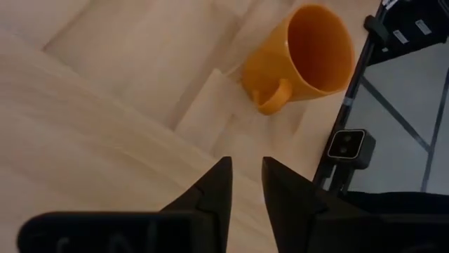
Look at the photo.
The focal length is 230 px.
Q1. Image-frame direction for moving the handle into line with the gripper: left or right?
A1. left

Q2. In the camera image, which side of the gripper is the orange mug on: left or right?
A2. right

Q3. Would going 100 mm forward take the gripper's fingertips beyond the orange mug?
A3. No.

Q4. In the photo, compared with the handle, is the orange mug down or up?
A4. up

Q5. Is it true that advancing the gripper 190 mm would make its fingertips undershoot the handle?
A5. No.

